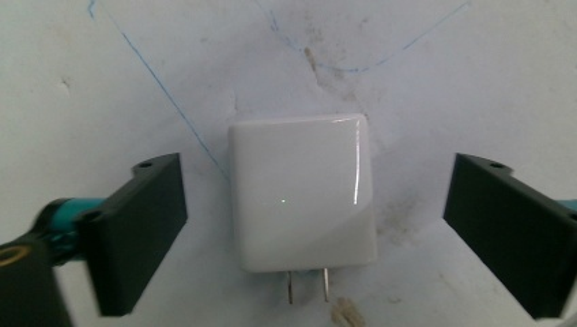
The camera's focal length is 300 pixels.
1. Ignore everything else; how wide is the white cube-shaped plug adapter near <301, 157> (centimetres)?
4.5
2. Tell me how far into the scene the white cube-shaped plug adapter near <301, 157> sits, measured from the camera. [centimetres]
9.4
